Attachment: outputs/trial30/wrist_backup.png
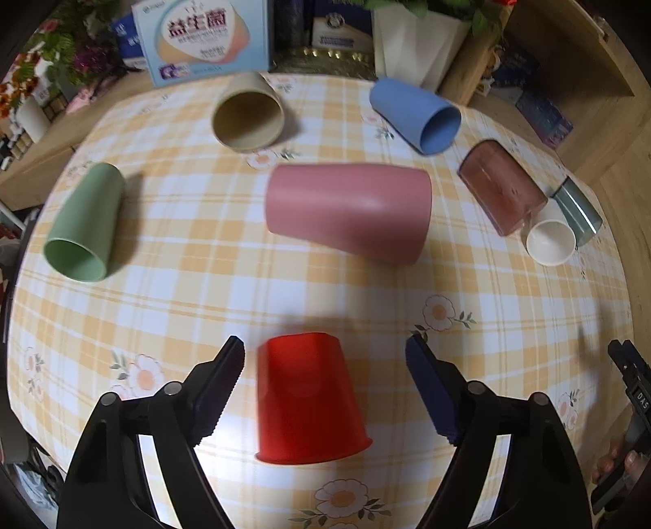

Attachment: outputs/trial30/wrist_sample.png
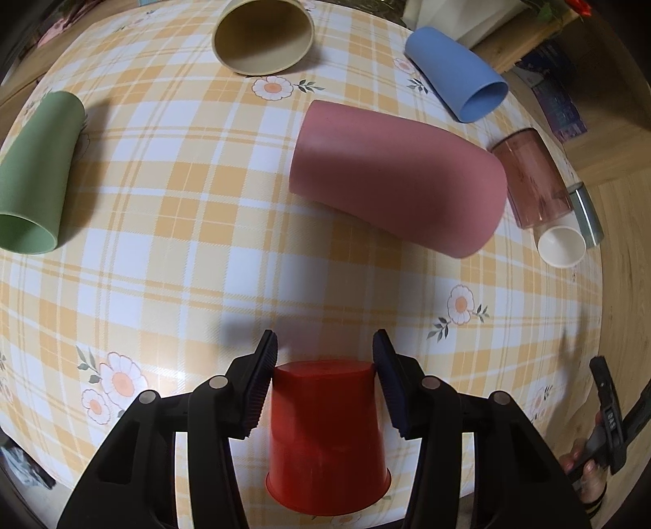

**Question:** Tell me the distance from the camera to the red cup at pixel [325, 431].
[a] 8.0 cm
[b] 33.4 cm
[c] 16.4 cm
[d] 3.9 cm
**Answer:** [a] 8.0 cm

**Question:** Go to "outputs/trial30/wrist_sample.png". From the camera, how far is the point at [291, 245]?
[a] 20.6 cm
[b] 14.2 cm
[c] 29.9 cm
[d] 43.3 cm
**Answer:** [b] 14.2 cm

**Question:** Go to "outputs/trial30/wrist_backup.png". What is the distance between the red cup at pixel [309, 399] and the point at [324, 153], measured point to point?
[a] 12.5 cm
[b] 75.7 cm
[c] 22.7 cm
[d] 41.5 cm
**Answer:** [c] 22.7 cm

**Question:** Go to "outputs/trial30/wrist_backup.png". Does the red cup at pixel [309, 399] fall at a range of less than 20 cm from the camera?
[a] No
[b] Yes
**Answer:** [b] Yes

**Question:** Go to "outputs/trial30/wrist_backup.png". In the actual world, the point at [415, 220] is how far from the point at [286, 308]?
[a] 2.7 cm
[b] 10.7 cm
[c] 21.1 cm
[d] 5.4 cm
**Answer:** [b] 10.7 cm

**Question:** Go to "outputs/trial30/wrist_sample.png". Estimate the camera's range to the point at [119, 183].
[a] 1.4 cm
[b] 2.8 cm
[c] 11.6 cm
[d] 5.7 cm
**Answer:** [c] 11.6 cm

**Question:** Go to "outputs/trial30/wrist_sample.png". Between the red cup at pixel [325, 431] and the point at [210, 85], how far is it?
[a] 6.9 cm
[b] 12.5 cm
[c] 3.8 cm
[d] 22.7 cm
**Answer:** [d] 22.7 cm

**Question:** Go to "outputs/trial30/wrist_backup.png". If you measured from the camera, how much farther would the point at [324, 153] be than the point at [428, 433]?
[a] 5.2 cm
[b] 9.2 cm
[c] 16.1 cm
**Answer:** [b] 9.2 cm

